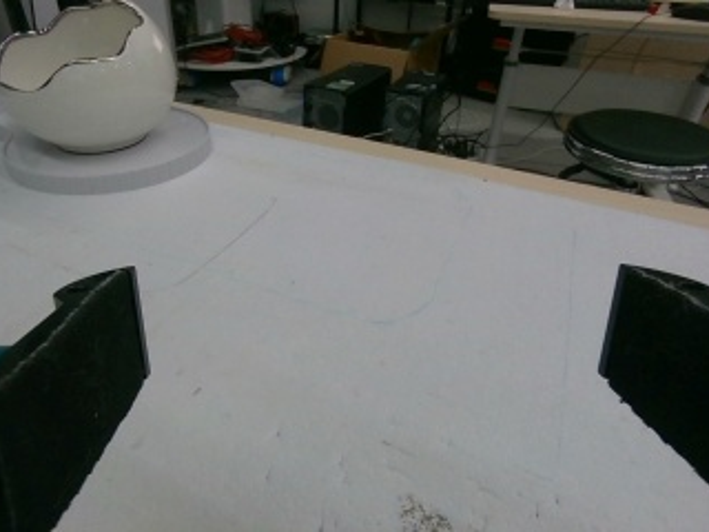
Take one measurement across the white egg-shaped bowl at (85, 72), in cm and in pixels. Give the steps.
Physical size ≈ 12.3 cm
Edges: (15, 119), (165, 43)
Apparent size = √((165 − 15)² + (119 − 43)²) = 168 px
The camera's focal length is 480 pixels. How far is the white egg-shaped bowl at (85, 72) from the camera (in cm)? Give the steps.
Distance = focal length × physical size ÷ apparent size = 480 × 12.3 ÷ 168 = 35.1 cm
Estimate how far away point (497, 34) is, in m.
2.465
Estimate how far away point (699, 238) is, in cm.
32.6
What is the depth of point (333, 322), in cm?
25.1
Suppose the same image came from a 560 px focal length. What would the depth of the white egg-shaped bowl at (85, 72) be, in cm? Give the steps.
Distance = focal length × physical size ÷ apparent size = 560 × 12.3 ÷ 168 = 41.0 cm
